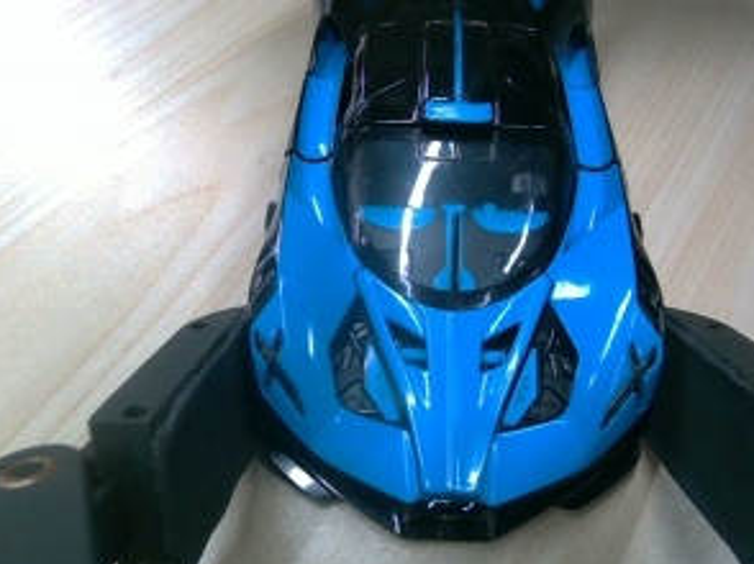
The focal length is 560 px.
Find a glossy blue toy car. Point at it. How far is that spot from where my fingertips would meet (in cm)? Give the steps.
Where the fingertips would meet: at (442, 345), depth ~ 11.4 cm
Glossy blue toy car: at (457, 306), depth ~ 8.2 cm
Forward = object depth - fingertip depth = 8.2 - 11.4 = -3.2 cm
Right of the fingertips ~ 0.0 cm
Down from the fingertips ~ -0.8 cm
Distance = sqrt(forward**2 + right**2 + down**2) = sqrt((-3.2)**2 + 0.0**2 + (-0.8)**2) = 3.3 cm
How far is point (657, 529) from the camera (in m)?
0.096
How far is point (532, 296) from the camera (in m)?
0.083
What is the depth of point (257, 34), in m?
0.164
